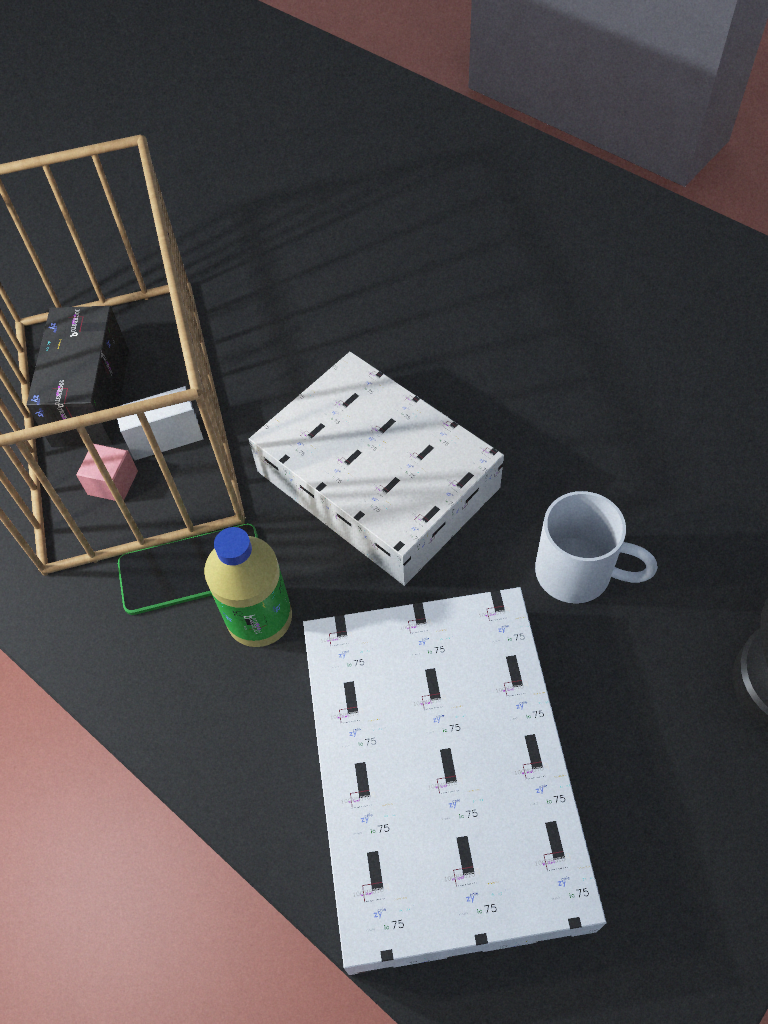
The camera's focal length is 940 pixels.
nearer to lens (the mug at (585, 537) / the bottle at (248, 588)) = The bottle
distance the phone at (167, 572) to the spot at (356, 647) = 22.4 centimeters
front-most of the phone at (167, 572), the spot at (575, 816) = The spot at (575, 816)
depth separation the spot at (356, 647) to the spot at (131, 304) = 30.4 centimeters
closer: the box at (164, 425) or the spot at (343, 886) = The spot at (343, 886)
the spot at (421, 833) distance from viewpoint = 74.9 centimeters
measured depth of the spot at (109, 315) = 103.0 centimeters
